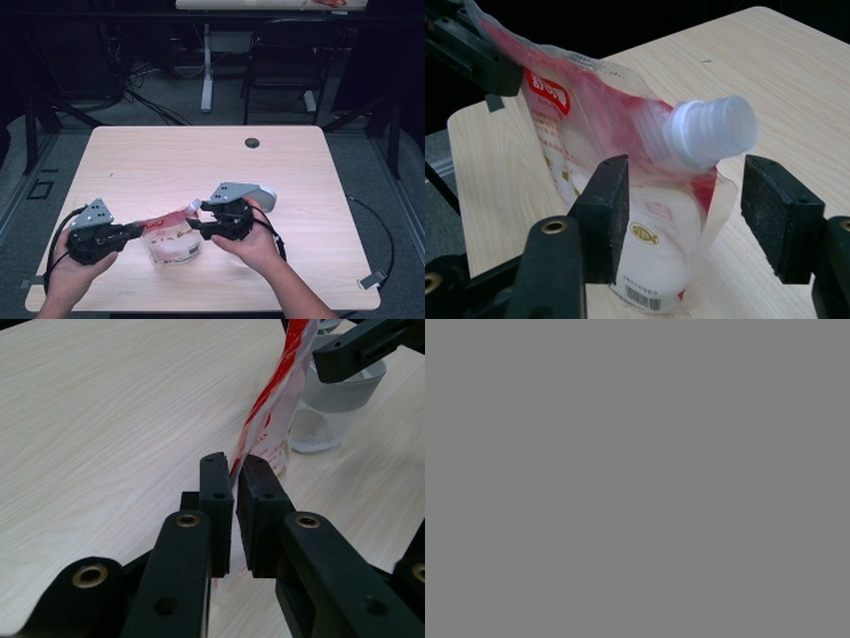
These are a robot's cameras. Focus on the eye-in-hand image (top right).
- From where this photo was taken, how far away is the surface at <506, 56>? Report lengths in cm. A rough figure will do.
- about 15 cm
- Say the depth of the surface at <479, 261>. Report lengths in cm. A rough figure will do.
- about 28 cm
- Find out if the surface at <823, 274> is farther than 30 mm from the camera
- yes
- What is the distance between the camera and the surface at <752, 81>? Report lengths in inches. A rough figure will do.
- about 16 in
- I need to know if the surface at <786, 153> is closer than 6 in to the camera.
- no
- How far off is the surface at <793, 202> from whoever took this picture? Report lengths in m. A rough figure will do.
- about 0.07 m
